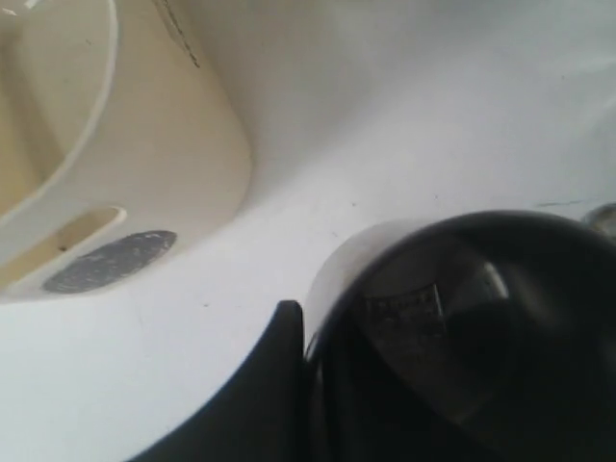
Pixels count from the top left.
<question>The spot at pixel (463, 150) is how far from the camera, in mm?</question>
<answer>Approx. 260mm</answer>
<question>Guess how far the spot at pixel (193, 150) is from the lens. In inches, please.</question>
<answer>Approx. 8.1in</answer>
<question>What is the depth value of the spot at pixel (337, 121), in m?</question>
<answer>Approx. 0.281m</answer>
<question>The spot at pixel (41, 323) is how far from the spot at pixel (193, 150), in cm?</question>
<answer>Approx. 19.0cm</answer>
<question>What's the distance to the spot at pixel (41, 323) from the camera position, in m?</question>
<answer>Approx. 0.311m</answer>
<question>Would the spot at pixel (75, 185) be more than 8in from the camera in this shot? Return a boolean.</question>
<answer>False</answer>
